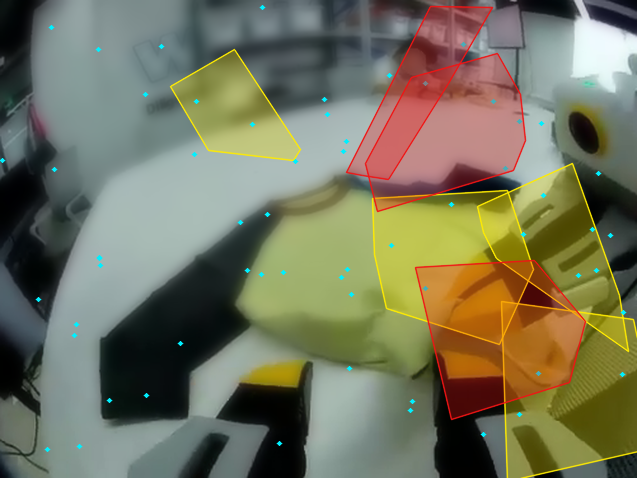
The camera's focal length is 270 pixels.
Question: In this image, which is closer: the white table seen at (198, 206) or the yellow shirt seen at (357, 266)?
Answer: the yellow shirt

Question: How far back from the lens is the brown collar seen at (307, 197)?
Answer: around 42.1 cm

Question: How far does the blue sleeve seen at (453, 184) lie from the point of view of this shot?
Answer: around 36.7 cm

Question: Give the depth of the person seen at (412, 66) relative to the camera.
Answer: around 134.2 cm

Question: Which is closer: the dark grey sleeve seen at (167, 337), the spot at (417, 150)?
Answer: the dark grey sleeve seen at (167, 337)

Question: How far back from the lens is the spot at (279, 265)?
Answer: around 30.3 cm

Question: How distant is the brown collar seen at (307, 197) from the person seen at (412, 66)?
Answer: around 147.3 cm

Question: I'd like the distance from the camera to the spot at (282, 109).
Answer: around 252.1 cm

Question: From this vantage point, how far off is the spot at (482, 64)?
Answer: around 322.1 cm

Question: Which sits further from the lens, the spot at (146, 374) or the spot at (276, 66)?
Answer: the spot at (276, 66)

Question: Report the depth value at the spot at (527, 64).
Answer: around 296.8 cm

